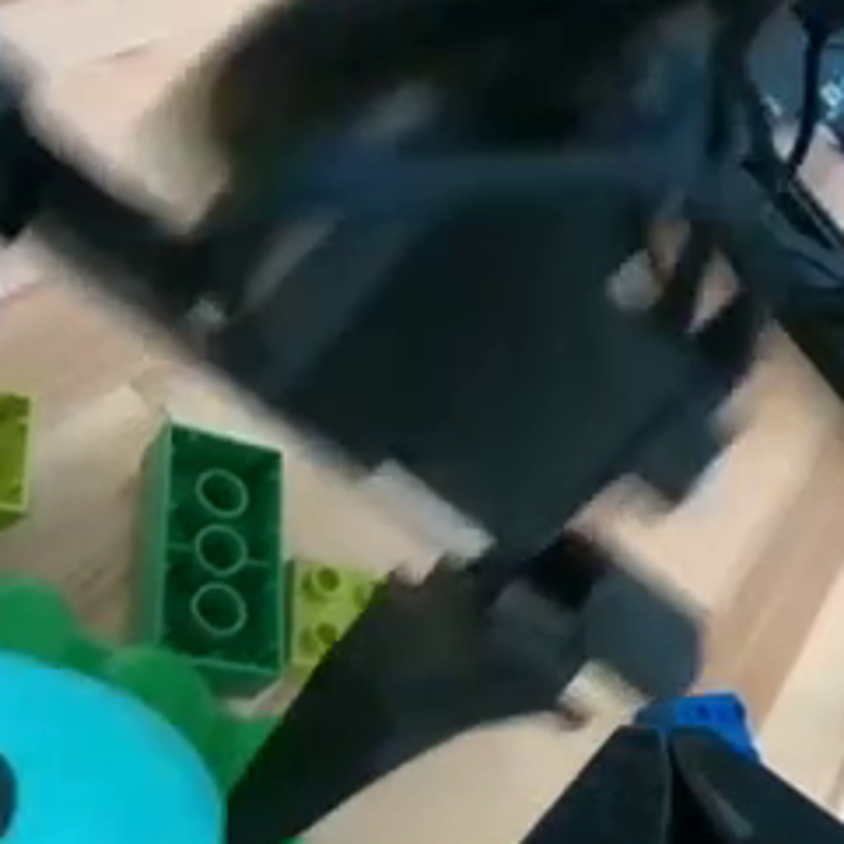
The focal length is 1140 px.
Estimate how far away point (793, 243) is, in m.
0.521
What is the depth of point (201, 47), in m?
0.375
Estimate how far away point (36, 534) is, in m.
0.276
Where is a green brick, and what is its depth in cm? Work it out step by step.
Position in the image: (208, 516)
Edges: (138, 560), (285, 560)
Size in the image = 285 − 138 = 147 px
Physical size ≈ 3.5 cm
Depth = focal length × physical size ÷ size in the image = 1140 × 3.5 ÷ 147 = 27.1 cm
